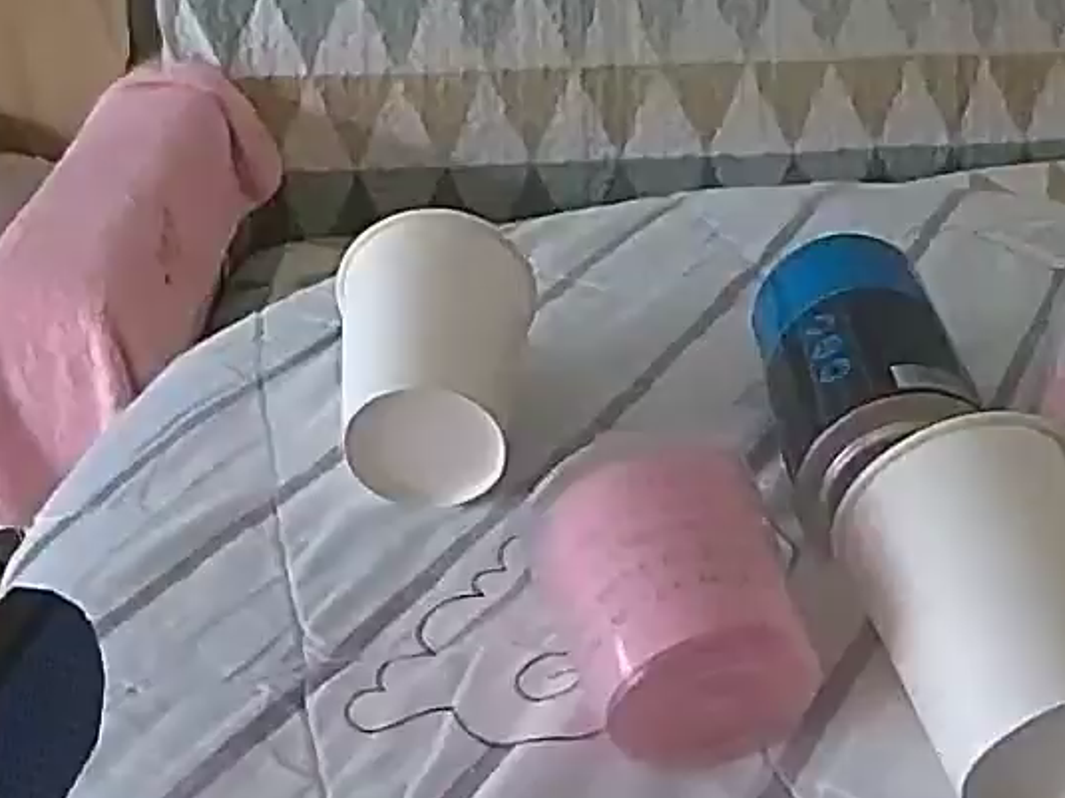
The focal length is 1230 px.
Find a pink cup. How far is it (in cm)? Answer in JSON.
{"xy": [653, 546], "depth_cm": 28.6}
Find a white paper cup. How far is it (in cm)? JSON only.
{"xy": [976, 554], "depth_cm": 27.3}
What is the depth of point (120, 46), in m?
1.438
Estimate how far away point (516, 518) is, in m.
0.379
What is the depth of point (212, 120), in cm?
129.3
